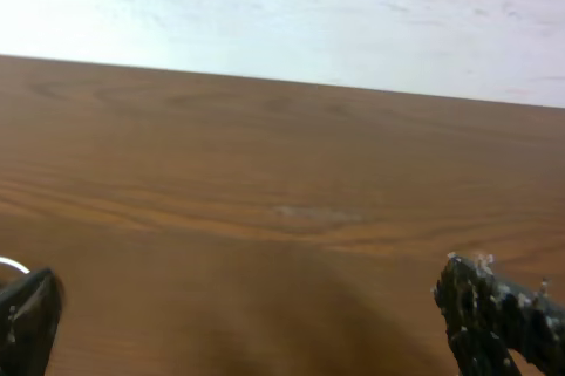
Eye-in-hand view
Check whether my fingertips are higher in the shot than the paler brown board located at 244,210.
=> No.
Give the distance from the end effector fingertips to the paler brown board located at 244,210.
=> The paler brown board located at 244,210 is 0.265 meters away.
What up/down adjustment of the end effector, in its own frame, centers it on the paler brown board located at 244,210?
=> The up/down offset of the paler brown board located at 244,210 from the tool axis, in the gripper's own frame, is 0.118 meters down.
